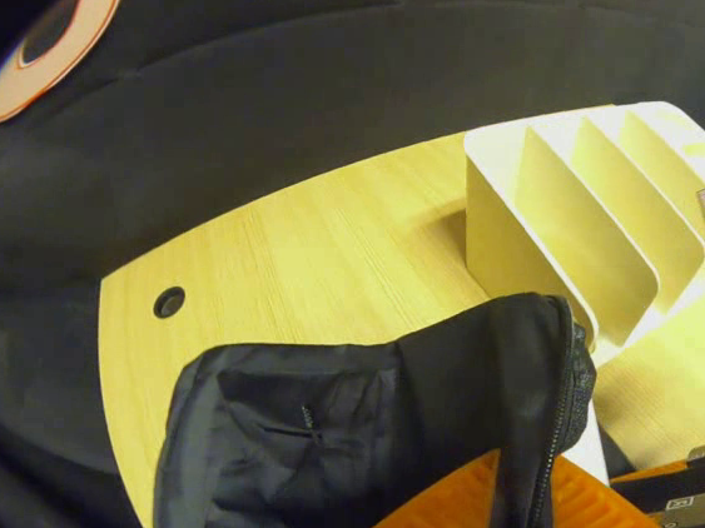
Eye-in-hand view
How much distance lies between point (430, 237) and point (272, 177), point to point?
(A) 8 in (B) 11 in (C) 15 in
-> (B)
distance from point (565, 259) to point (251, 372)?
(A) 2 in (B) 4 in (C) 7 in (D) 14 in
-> (D)
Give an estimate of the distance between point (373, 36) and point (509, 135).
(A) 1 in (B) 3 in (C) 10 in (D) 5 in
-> (C)
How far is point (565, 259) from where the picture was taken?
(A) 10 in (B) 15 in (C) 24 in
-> (B)
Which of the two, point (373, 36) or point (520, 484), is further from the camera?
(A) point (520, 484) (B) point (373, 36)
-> (B)
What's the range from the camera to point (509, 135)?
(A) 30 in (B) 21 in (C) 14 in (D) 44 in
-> (C)
